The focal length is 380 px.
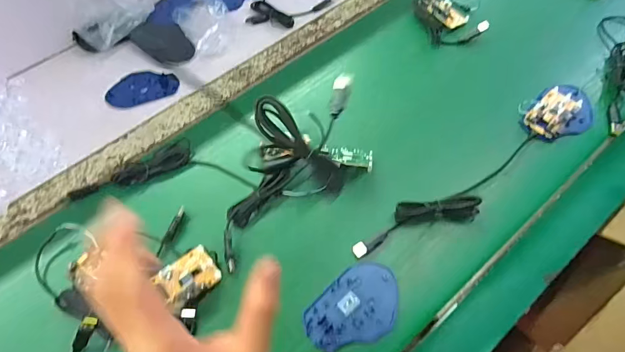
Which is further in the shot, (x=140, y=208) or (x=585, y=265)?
(x=585, y=265)

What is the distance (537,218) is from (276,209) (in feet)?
1.03

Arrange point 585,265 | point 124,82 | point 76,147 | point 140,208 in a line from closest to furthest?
point 140,208, point 76,147, point 124,82, point 585,265

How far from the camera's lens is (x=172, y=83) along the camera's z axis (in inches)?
23.94

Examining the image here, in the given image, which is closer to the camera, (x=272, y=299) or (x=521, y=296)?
(x=272, y=299)

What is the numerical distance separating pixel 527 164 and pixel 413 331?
0.27 m

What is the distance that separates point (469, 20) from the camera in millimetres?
638

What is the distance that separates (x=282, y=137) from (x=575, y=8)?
26.29 inches

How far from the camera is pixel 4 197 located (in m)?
0.51

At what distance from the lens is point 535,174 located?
49.0 cm

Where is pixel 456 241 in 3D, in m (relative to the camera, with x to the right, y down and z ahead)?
(0.169, 0.077, 0.453)

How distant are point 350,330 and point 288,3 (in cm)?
56.1

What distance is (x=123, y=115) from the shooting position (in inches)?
22.76

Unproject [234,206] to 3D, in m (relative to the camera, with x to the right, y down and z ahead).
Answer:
(-0.097, 0.038, 0.479)

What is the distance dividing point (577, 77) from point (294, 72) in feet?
1.40

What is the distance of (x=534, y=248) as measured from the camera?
0.44 m

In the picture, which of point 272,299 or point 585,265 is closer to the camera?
point 272,299

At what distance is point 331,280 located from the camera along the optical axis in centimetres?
43.5

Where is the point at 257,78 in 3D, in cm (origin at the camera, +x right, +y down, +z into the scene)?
(-8.7, -15.3, 60.2)

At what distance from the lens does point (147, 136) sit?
553 millimetres

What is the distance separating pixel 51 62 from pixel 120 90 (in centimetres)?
16.3

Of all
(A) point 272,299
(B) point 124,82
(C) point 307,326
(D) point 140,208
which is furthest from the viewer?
(B) point 124,82

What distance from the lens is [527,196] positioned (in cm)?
47.2
